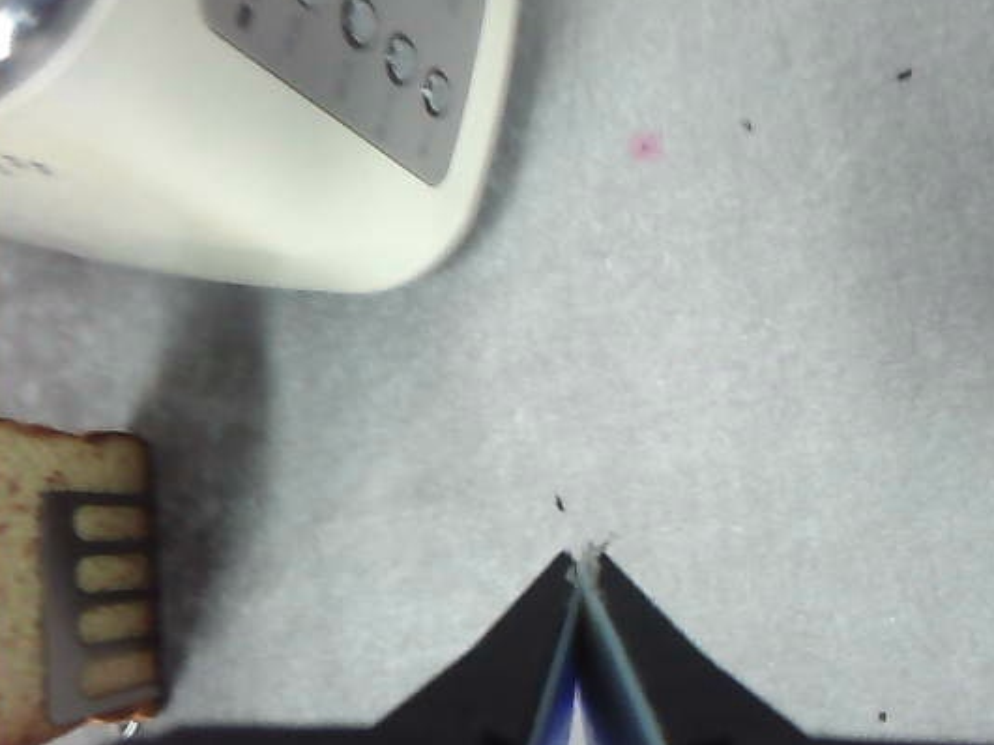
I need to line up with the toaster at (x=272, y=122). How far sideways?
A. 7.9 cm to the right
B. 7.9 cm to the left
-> B
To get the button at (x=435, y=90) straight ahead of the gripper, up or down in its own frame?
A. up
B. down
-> A
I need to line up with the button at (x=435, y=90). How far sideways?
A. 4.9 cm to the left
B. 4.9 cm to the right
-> A
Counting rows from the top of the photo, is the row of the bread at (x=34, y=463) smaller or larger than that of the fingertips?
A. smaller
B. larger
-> A
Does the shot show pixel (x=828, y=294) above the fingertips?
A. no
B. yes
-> B
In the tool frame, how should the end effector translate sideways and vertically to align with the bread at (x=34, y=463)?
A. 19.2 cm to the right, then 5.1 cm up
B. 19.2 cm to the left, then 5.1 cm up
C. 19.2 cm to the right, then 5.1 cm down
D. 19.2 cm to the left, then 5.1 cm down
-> D
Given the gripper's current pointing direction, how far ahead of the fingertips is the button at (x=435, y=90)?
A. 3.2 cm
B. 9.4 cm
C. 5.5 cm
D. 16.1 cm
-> D
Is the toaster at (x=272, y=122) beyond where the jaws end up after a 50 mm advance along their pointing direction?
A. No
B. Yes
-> B
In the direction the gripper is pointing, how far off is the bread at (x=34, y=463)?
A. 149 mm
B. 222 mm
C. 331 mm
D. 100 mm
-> A
